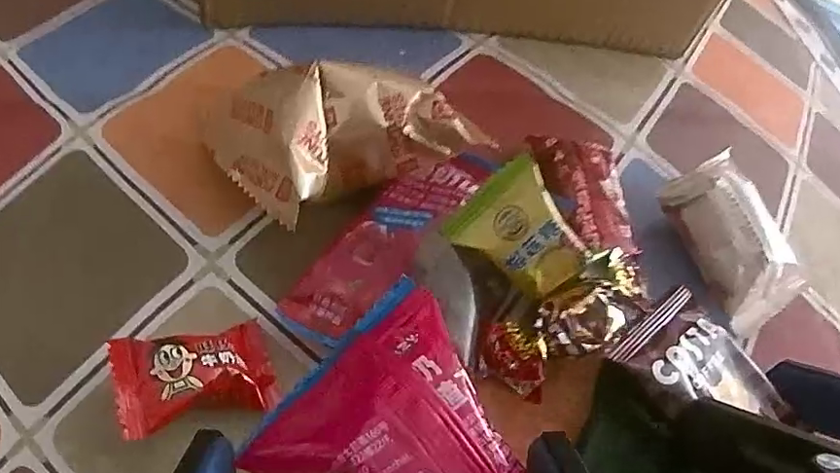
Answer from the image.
[request] If the photo were rotated 90 degrees clockwise, which would be further left: the Costa packet located at 308,130 or the pink-red snack packet located at 389,417?
[reply] the pink-red snack packet
[request] Suppose you tipped the photo onto its side so its top edge faced right. Which of the crinkly red packet located at 162,377 or the Costa packet located at 308,130 would sit nearer the left edge?
[reply] the crinkly red packet
[request] If you number the objects in this photo along a horizontal line so that the crinkly red packet located at 162,377 gets a larger number than the pink-red snack packet located at 389,417, do you start counting from the left or right?
[reply] right
[request] Once the image is turned upside down by a half-turn rotation, is the pink-red snack packet located at 389,417 on the right or left of the crinkly red packet located at 162,377?
[reply] left
